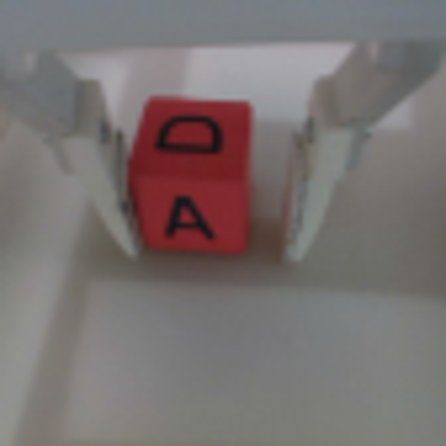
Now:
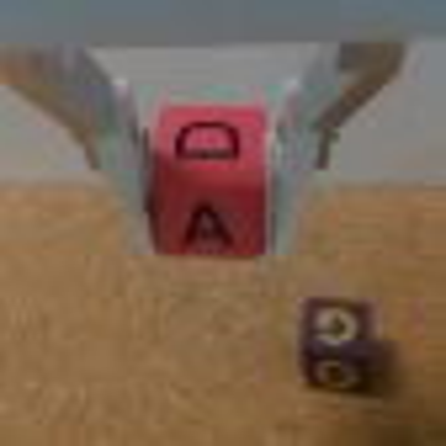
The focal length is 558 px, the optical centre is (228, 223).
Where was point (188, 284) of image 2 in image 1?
out of view
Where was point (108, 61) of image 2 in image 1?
out of view
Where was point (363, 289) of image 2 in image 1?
out of view
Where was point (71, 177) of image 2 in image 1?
out of view
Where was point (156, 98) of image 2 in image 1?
out of view
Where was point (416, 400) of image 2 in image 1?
out of view
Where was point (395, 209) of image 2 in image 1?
out of view
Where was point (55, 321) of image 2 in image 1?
out of view
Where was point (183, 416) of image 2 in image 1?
out of view
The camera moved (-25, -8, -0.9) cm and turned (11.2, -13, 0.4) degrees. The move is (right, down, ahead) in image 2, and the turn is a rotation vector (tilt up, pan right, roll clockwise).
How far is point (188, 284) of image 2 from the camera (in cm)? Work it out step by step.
In image 1: out of view, so can't triangulate
Depth ~ 35.6 cm
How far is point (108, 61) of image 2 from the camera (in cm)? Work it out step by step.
In image 1: out of view, so can't triangulate
Depth ~ 40.4 cm
